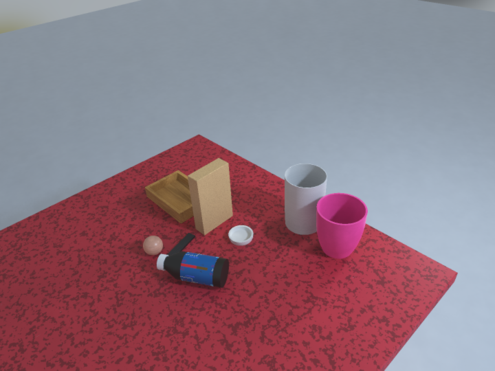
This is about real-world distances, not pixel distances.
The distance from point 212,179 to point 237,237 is 14 cm.
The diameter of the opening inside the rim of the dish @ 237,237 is 5 cm.
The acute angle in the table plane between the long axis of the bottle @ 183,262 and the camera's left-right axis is 15 deg.
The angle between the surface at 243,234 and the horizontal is 0 deg.
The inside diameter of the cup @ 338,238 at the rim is 9 cm.
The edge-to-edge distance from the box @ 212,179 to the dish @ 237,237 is 4 cm.
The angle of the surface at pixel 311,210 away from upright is 1 deg.
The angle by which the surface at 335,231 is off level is 88 deg.
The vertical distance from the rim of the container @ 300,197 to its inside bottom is 13 cm.
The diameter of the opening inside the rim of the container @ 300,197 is 8 cm.
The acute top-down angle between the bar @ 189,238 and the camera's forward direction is 32 deg.
